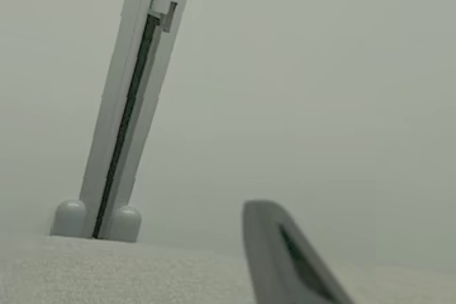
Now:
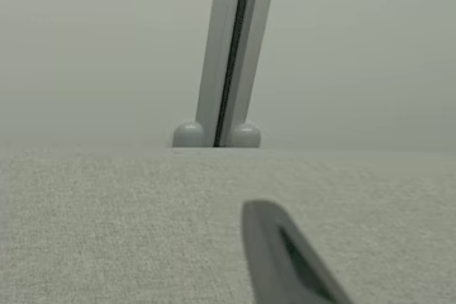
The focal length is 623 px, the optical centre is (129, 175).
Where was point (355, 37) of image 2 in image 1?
[236, 135]
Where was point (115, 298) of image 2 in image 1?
out of view
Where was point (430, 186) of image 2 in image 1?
hidden
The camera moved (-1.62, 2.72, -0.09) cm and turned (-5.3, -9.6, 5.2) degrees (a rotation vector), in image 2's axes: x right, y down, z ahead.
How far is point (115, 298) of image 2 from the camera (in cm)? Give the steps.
Match in image 1: out of view, so can't triangulate
Estimated depth ~ 28.1 cm
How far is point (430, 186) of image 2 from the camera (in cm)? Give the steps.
Match in image 1: hidden, so can't triangulate
Estimated depth ~ 41.1 cm
